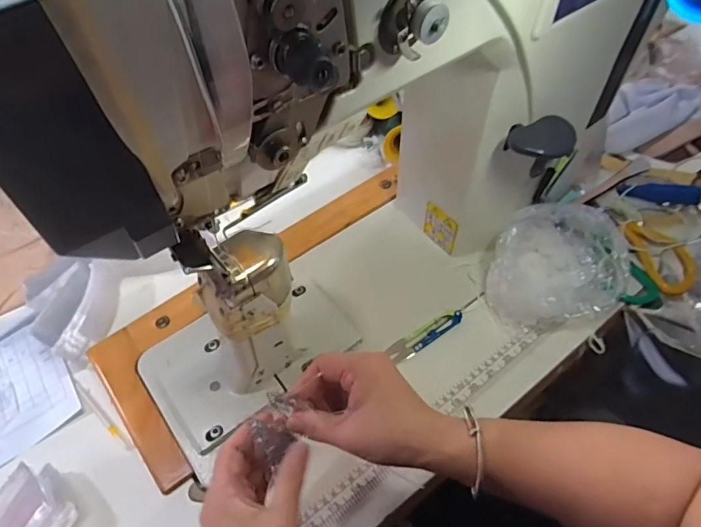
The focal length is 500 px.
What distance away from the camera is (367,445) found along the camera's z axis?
0.350m

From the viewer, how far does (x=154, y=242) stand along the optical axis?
11.51 inches

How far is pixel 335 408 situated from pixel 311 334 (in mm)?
203

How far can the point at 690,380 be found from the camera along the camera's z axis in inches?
23.08

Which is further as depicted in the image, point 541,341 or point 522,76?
point 541,341

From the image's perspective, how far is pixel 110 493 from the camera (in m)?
0.471

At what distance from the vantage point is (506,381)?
0.515m

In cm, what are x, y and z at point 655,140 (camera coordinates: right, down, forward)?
(43.3, -17.4, 70.9)

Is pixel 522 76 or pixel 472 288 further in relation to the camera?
pixel 472 288

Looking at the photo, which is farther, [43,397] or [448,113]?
[43,397]

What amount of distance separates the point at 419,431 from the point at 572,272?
30.3 centimetres

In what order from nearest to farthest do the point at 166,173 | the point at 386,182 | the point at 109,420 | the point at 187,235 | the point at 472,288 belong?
the point at 166,173
the point at 187,235
the point at 109,420
the point at 472,288
the point at 386,182

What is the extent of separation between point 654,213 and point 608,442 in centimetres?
38.0

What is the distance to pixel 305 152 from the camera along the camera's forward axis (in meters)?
0.330

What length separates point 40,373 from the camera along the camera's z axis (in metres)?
0.572

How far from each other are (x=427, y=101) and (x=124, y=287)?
17.66 inches

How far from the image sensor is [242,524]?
1.085 feet

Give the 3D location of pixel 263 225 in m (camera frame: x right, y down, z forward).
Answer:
(-0.122, -0.054, 0.701)

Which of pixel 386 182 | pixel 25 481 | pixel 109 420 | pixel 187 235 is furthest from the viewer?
pixel 386 182

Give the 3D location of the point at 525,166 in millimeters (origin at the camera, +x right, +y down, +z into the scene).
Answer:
(182, -101, 520)

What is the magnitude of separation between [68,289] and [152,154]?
1.348 feet

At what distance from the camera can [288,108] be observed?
275 mm

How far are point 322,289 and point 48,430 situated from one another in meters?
0.321
